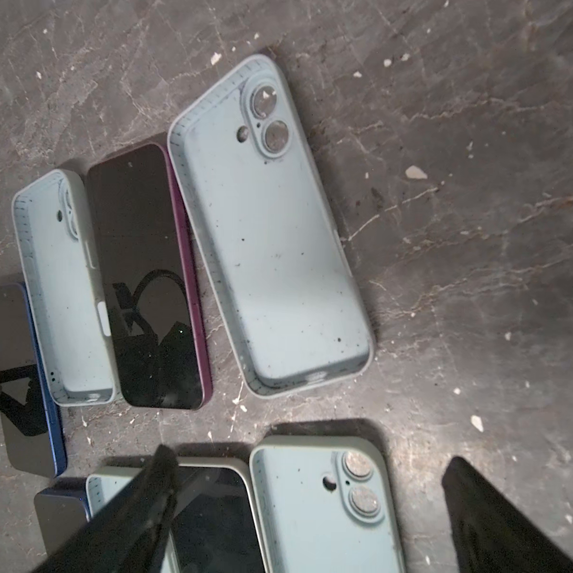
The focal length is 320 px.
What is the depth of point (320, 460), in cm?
16.7
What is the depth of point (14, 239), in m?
0.257
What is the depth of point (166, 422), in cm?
21.1
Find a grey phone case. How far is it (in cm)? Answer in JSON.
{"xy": [259, 213], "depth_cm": 16.9}
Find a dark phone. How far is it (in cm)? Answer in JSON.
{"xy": [141, 231], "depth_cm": 19.4}
